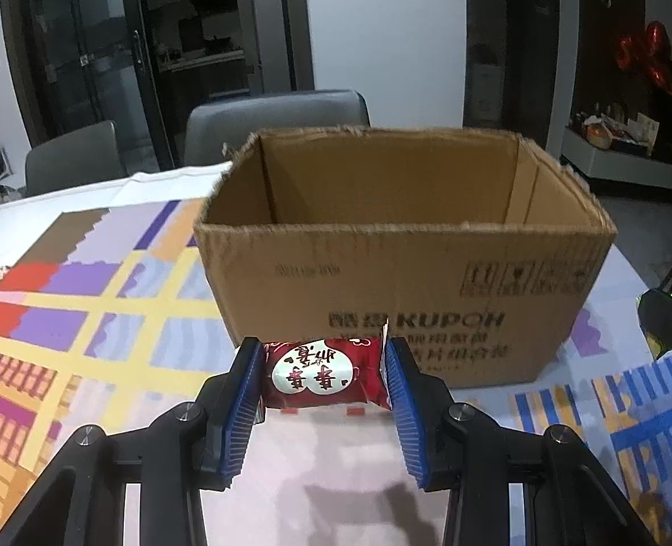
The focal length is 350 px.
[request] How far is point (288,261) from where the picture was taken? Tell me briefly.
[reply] That's 16.8 cm.
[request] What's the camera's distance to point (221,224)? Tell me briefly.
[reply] I'd estimate 19.6 cm.
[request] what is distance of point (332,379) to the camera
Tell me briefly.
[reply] It's 11.1 cm away.
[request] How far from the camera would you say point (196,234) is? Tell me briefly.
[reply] Roughly 16.4 cm from the viewpoint.
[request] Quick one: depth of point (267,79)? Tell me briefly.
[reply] Looks like 134.4 cm.
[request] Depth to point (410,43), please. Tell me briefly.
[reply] Roughly 106.6 cm.
